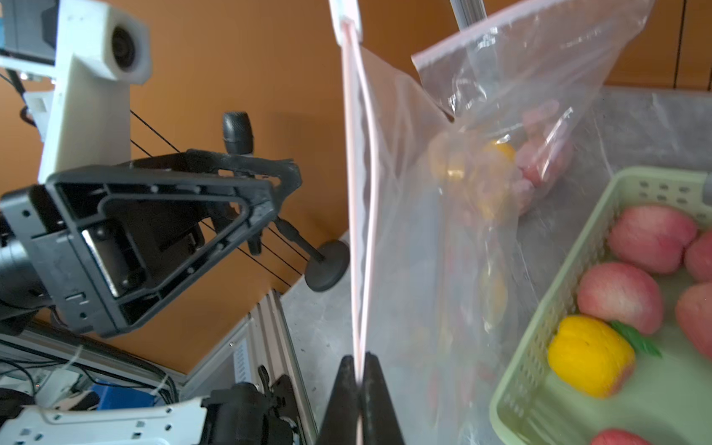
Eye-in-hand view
- Estimate the distance that separates the spot at (532,381) and the spot at (227,200). (in cm)
- approx. 32.6 centimeters
- The spot at (532,381) — depth? (in cm)
- approx. 28.9 centimeters
- Does the spot at (235,160) lie farther from the camera than the spot at (629,430)?
- no
- How far is it from the spot at (49,72) over to the spot at (217,367)? (in cm)
- approx. 64.8 centimeters
- Is the spot at (419,3) farther from the camera than the spot at (227,200)?
- yes
- What distance is there between the spot at (629,430) and the spot at (235,160)? (in cm)
- approx. 39.5 centimeters
- i need the depth for the spot at (217,367)
(in cm)
- approx. 64.1 centimeters
- Checking: how far is the spot at (49,72) from my camera right now? (in cm)
- approx. 12.7 centimeters
